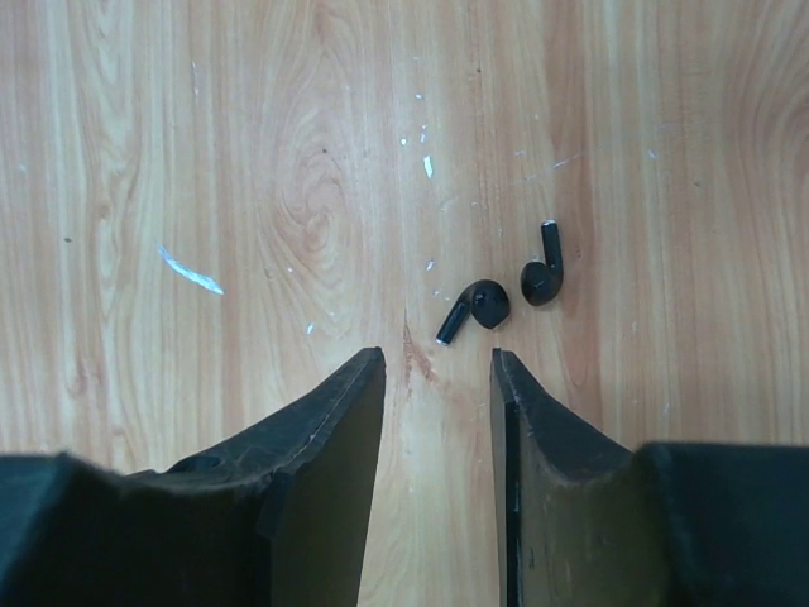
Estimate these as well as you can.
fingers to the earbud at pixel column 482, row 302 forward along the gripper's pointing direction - 4.5 centimetres
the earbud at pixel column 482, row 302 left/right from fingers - right by 1.7 centimetres
